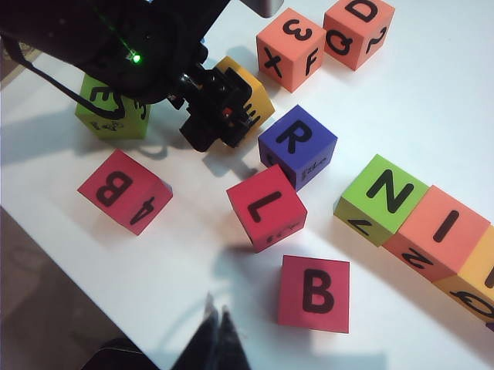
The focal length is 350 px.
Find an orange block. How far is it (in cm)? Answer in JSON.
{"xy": [290, 44], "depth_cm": 34.9}
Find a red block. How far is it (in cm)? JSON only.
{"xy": [268, 207], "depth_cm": 28.9}
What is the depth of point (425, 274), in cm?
30.0
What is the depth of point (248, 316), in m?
0.306
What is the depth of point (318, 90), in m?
0.387
